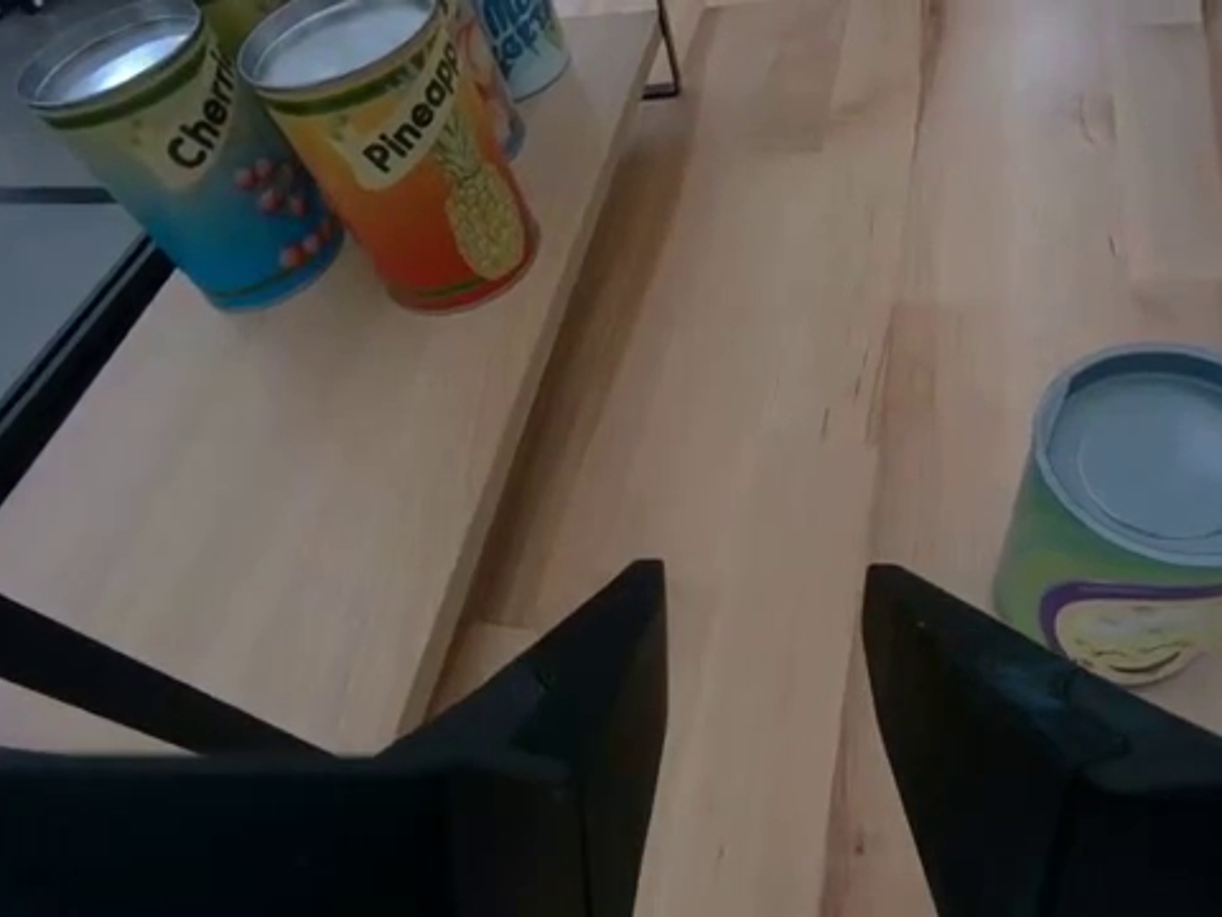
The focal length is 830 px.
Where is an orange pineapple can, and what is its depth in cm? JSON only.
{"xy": [352, 64], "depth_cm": 25.4}
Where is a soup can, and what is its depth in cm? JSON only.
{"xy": [528, 75], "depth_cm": 40.0}
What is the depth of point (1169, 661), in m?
0.227
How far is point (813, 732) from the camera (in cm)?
25.6
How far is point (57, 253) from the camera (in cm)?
199.4
